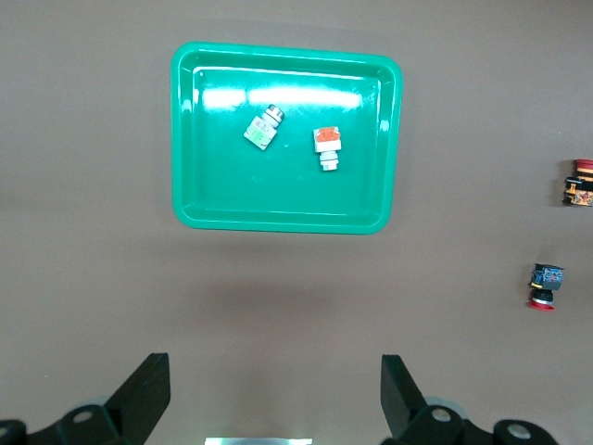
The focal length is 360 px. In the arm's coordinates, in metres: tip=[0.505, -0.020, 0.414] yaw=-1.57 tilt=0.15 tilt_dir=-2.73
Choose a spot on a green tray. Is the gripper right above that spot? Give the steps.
Green tray: at (233, 185)
Spot straight below the gripper: (277, 207)
Error right in the picture: about -0.067 m
Error up in the picture: about 0.036 m
Picture right, in the arm's axes = (cos(yaw), sin(yaw)) = (cos(-1.57), sin(-1.57)) = (0.001, -1.000)
Picture up, in the arm's axes = (-sin(yaw), cos(yaw)) = (1.000, 0.001)
Move = error right * picture right + error up * picture up = -0.067 * (0.001, -1.000) + 0.036 * (1.000, 0.001) = (0.036, 0.067) m
Target = tip + move = (0.505, -0.020) + (0.036, 0.067) = (0.541, 0.047) m
Distance to move = sqrt(0.036^2 + 0.067^2) = 0.076 m
Lined up (within 0.02 m)? 0.076 >= 0.02, so no
